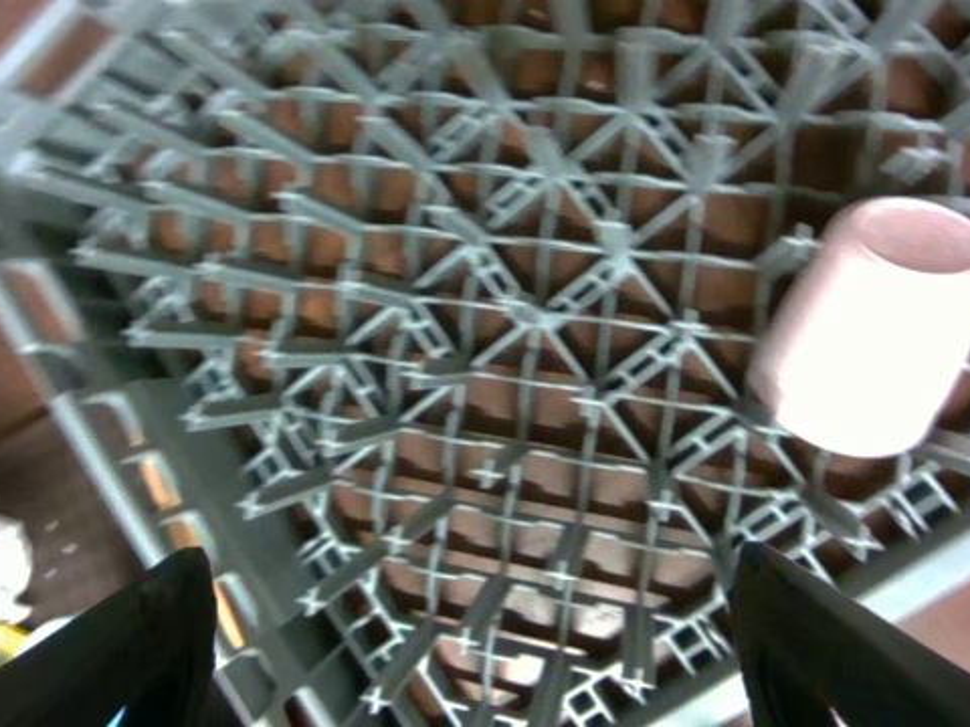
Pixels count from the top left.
Query: Give the 3D distance separating the grey rack seen at (x=443, y=364) and the pink cup seen at (x=880, y=322). Answer in centimeters.
Result: 21.0
Query: How big is the pink cup seen at (x=880, y=322) along its longest side in centimeters?
Result: 10.2
Query: How wide does the hand have to open to take the pink cup seen at (x=880, y=322) in centimeters?
Result: 7.0
Query: What's the distance from my viewpoint to the grey rack seen at (x=443, y=364) in centimeters?
Result: 36.7
